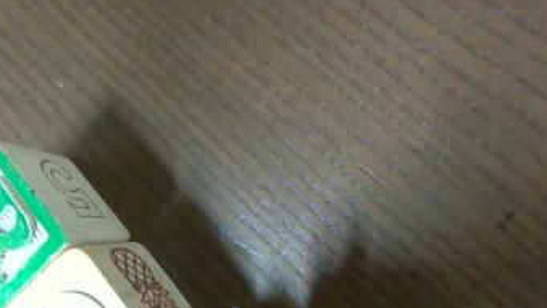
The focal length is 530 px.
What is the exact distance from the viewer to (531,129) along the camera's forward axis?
0.395 ft

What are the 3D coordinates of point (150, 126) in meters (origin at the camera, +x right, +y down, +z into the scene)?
(-0.033, -0.007, 0.137)

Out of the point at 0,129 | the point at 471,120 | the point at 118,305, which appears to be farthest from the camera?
the point at 0,129

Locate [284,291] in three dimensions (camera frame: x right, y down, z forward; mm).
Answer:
(2, 33, 125)

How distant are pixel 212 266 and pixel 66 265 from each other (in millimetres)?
38

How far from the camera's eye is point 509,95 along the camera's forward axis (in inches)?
4.81

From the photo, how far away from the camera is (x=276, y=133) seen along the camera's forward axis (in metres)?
0.130

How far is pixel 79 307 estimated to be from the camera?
10.2 cm

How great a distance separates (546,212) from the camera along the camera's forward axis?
4.63 inches

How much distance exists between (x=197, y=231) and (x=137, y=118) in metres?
0.034

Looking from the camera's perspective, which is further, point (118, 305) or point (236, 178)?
point (236, 178)

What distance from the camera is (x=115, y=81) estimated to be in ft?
0.460

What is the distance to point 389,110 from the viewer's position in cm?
12.6

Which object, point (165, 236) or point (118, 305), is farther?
point (165, 236)

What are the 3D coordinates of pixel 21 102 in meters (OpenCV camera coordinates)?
(-0.073, -0.015, 0.145)

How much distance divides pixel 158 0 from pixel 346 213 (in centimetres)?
7.5

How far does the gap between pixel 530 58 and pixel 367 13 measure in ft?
0.121

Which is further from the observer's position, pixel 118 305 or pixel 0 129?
pixel 0 129

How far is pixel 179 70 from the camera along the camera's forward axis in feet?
0.450

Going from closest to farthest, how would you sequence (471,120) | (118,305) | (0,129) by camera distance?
(118,305) → (471,120) → (0,129)

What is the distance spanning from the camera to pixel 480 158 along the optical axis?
0.121 metres

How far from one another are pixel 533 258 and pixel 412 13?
61 mm
